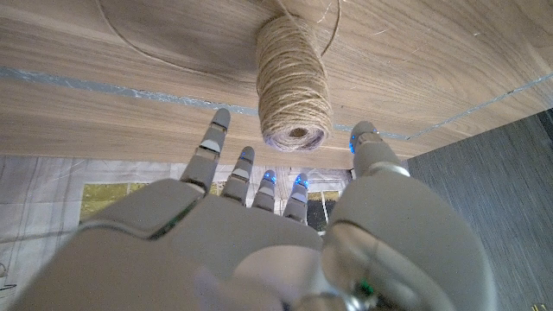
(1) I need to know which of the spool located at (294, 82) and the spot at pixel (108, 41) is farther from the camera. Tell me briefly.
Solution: The more distant is the spot at pixel (108, 41).
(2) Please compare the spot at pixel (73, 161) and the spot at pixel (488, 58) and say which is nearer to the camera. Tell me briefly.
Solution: The spot at pixel (488, 58) is closer to the camera.
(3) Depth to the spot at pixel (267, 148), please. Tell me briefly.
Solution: I'd estimate 47.1 centimeters.
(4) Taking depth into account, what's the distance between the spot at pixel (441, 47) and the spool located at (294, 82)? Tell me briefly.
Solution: My estimate is 22.6 centimeters.
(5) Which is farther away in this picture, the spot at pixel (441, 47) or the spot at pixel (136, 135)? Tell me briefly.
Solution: Looks like the spot at pixel (136, 135).
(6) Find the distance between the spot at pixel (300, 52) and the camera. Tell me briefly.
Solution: Estimated at 16.6 centimeters.
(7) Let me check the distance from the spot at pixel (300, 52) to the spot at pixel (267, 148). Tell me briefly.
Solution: Close to 31.4 centimeters.
